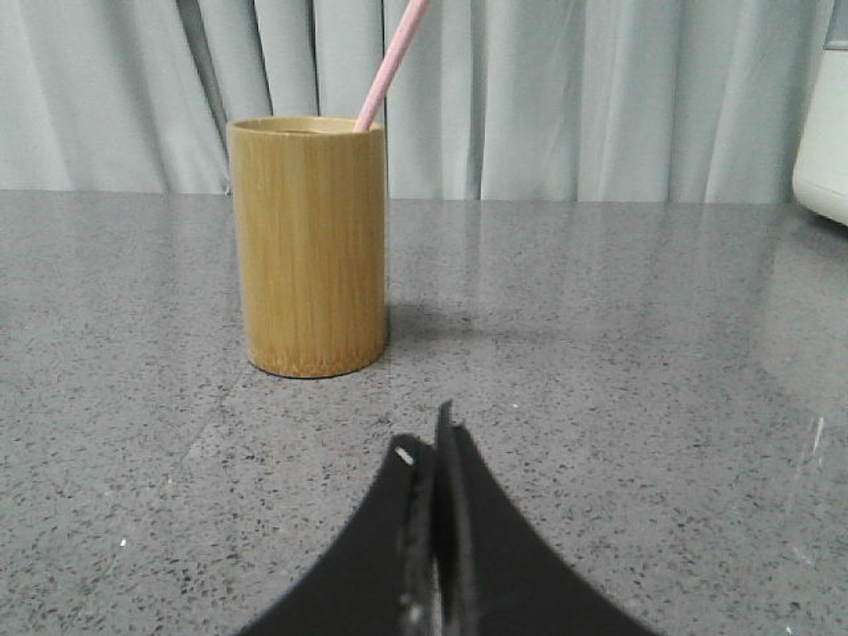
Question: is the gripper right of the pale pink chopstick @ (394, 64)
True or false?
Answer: true

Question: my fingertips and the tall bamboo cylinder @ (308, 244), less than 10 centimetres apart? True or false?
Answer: false

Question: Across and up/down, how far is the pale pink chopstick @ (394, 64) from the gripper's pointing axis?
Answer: 17 millimetres to the left; 68 millimetres up

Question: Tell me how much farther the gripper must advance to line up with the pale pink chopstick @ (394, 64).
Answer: 239 millimetres

